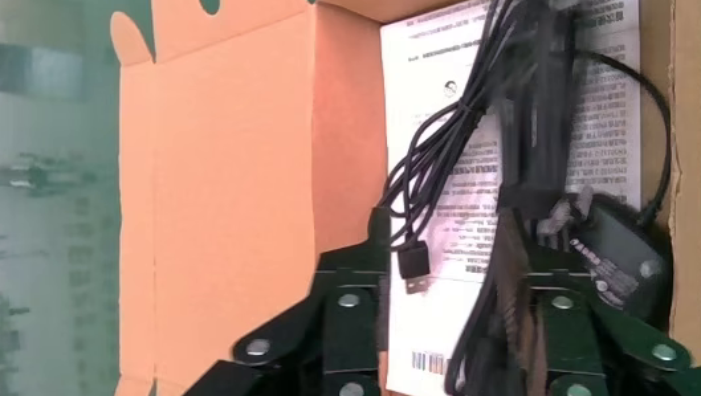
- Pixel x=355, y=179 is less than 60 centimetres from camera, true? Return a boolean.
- true
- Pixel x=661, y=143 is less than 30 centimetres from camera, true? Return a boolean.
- true
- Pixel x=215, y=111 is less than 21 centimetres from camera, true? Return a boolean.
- false
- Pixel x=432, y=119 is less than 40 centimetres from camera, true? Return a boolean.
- true
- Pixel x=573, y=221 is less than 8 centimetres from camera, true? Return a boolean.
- false
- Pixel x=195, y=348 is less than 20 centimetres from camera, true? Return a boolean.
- false
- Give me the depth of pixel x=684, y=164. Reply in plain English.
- 17.0 centimetres.
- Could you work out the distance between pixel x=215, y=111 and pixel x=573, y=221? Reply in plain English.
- Around 23.2 centimetres, point to point.
